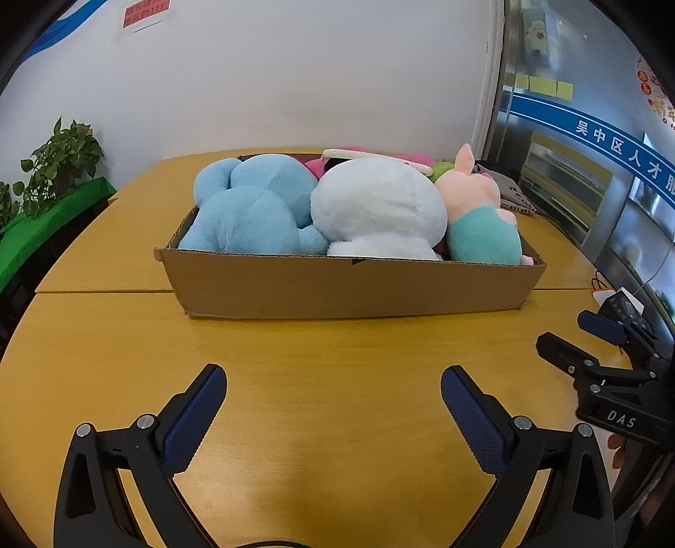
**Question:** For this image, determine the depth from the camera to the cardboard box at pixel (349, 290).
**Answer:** 8.7 inches

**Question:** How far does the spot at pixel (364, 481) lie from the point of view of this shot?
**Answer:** 5.9 inches

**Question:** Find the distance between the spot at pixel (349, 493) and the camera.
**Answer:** 5.6 inches

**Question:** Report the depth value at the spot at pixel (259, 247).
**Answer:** 8.9 inches

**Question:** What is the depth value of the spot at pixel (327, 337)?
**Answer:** 9.7 inches

